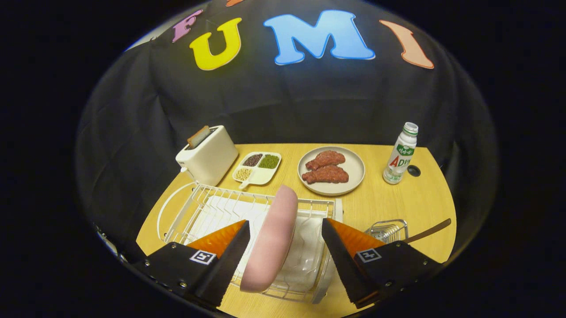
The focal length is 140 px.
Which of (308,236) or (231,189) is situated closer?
(308,236)

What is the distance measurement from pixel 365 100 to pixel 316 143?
0.268 meters

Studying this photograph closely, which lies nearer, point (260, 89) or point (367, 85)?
point (367, 85)

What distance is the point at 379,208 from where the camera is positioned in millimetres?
277

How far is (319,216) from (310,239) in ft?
0.205

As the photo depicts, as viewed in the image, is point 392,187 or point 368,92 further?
point 368,92

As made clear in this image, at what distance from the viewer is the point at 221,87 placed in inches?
19.24

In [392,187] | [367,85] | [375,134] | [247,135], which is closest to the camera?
[392,187]

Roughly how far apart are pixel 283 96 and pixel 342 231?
511 millimetres

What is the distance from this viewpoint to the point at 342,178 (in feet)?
1.182

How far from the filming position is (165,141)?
704 mm

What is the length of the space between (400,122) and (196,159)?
0.710m

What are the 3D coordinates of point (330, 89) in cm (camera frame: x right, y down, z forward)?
(14.2, -28.7, 40.8)

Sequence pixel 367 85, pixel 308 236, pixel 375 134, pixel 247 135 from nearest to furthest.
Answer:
pixel 308 236
pixel 367 85
pixel 375 134
pixel 247 135

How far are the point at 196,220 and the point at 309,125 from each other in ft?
1.769

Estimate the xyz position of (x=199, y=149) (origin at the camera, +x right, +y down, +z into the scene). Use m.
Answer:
(-0.276, -0.054, 0.393)

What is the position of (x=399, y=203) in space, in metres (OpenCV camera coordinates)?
(0.275, 0.108, 0.264)

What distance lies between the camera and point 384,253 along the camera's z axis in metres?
0.058

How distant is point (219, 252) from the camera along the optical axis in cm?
7.5

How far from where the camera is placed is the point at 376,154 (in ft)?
1.383

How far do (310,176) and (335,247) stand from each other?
0.299 m

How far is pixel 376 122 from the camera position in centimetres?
42.6

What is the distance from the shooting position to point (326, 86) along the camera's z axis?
403mm
